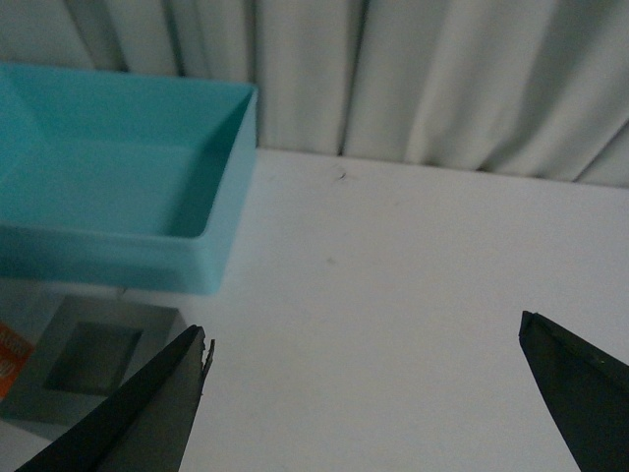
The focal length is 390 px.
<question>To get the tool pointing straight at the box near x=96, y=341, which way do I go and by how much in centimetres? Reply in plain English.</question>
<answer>17.1 cm to the left and 14.0 cm down should do it.</answer>
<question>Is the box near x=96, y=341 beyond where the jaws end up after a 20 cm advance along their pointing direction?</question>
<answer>No.</answer>
